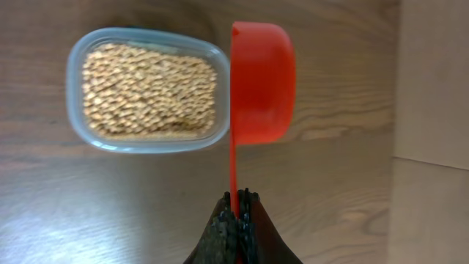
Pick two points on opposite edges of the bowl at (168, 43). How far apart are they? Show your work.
True size ~ 12.1 cm
Edges: (148, 29), (148, 152)
Size in pixels = 152 - 29 = 123 px
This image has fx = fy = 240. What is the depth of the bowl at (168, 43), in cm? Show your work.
Depth = focal length * true size / size in pixels = 240 * 12.1 / 123 = 23.6 cm
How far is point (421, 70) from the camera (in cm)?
49.6
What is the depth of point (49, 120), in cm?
26.0
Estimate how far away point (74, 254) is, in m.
0.28
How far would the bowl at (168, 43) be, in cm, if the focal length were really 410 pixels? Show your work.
Depth = focal length * true size / size in pixels = 410 * 12.1 / 123 = 40.3 cm
